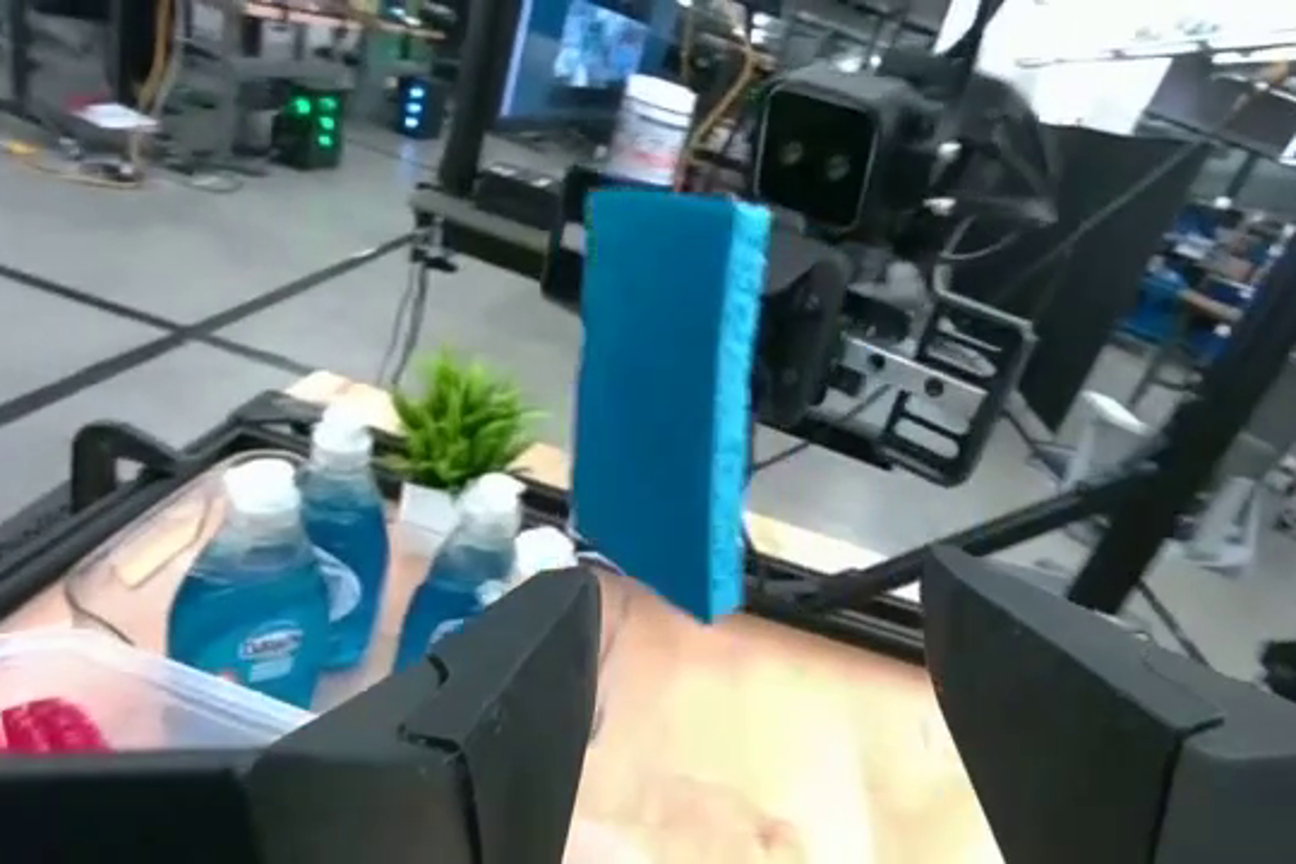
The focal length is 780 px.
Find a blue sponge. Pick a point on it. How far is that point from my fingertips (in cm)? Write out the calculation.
Where the fingertips would meet: pixel (753, 576), depth ≈ 11.0 cm
Blue sponge: pixel (678, 243), depth ≈ 17.7 cm
Ahead = object depth − fingertip depth = 17.7 − 11.0 = 6.7 cm
Right of the fingertips ≈ -1.1 cm
Down from the fingertips ≈ -6.4 cm
Distance = √(ahead² + right² + down²) = √(6.7² + (-1.1)² + (-6.4)²) = 9.3 cm
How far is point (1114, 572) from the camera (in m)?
0.633
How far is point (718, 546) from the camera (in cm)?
18.9
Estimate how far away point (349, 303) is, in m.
3.047
